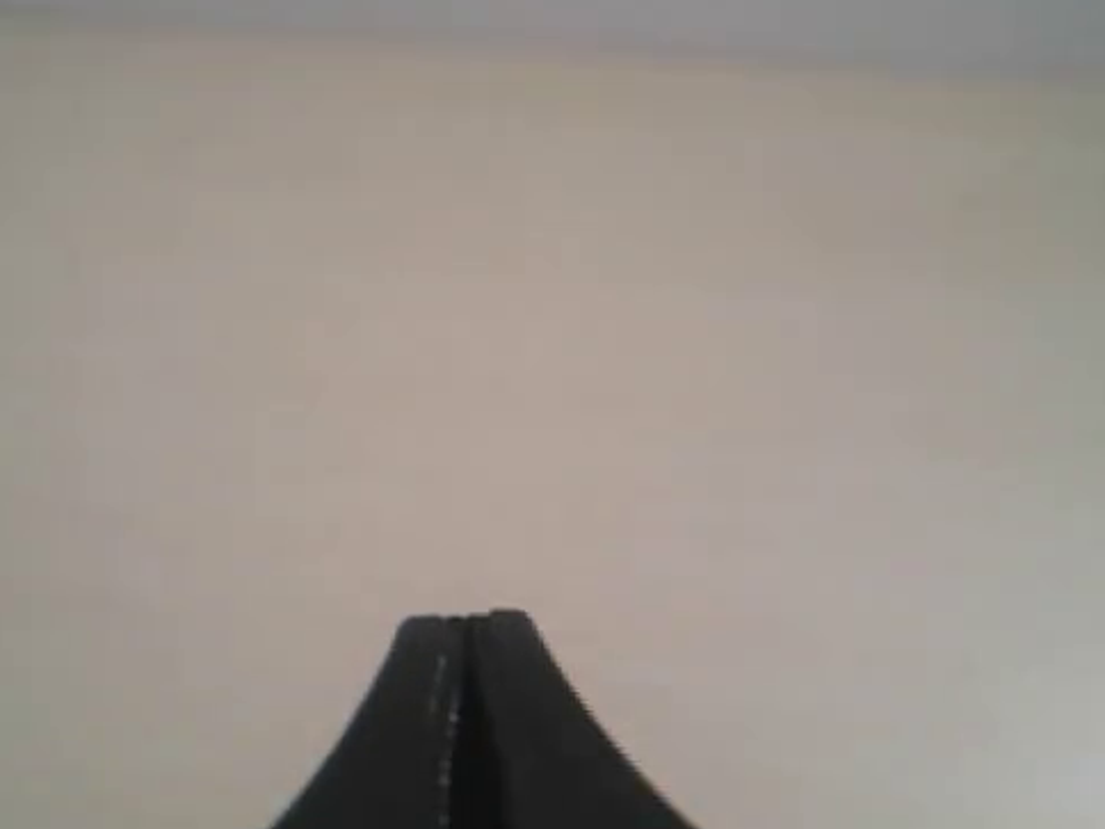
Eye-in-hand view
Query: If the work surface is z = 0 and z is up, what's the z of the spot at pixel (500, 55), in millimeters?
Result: 0 millimeters
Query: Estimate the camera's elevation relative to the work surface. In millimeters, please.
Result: 431 millimeters
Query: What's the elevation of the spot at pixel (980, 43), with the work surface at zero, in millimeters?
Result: 23 millimeters
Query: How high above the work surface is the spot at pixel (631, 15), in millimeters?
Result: 25 millimeters
